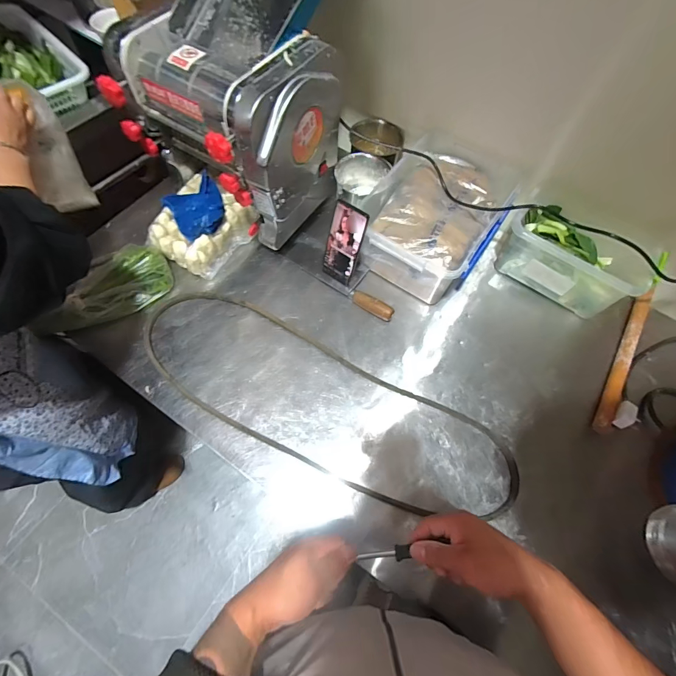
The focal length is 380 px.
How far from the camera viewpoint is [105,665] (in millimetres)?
1122

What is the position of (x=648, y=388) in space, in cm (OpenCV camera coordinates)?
(61.6, 10.0, 74.9)

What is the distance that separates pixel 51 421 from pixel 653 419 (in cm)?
109.4

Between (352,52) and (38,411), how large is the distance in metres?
0.974

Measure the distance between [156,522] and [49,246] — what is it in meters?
1.110

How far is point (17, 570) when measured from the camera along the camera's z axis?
1.198 meters

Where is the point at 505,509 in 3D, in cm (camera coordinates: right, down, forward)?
(28.3, 29.0, 64.0)

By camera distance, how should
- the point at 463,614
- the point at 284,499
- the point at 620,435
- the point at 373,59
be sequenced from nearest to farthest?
the point at 463,614 < the point at 620,435 < the point at 373,59 < the point at 284,499

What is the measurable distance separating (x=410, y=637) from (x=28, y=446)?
0.644m

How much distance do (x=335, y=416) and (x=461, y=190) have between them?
57.3cm

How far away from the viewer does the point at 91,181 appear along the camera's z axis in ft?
3.303

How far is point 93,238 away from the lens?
33.14 inches

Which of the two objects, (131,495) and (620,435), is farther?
(131,495)

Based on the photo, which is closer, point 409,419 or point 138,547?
point 409,419

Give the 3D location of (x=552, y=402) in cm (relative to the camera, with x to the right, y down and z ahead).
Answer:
(41.6, 12.5, 73.5)

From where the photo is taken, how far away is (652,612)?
0.594 meters

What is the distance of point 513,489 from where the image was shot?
650 millimetres

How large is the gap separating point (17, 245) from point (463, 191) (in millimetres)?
802

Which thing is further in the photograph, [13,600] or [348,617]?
[13,600]

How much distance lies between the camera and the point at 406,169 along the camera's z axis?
2.888 ft

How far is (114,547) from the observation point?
1240mm

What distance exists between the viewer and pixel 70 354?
80.3 centimetres

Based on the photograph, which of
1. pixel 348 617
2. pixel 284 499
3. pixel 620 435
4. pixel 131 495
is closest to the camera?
pixel 348 617
